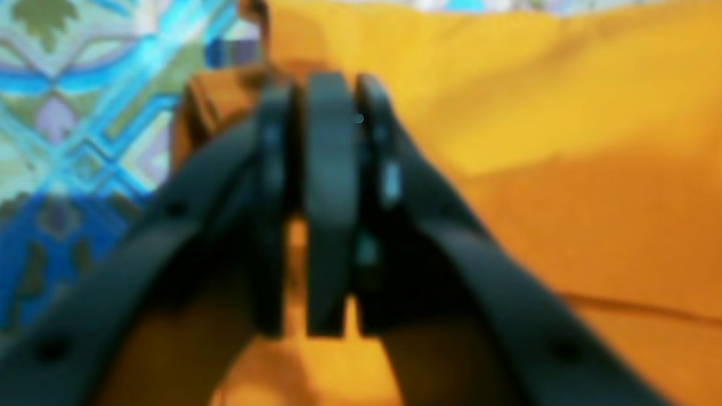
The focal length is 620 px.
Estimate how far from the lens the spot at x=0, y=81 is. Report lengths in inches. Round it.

7 in

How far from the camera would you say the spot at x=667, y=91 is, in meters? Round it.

0.20 m

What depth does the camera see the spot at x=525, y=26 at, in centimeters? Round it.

19 cm

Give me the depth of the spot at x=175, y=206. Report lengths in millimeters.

88 mm

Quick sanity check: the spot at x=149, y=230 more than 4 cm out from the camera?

Yep

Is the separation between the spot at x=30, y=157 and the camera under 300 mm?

Yep

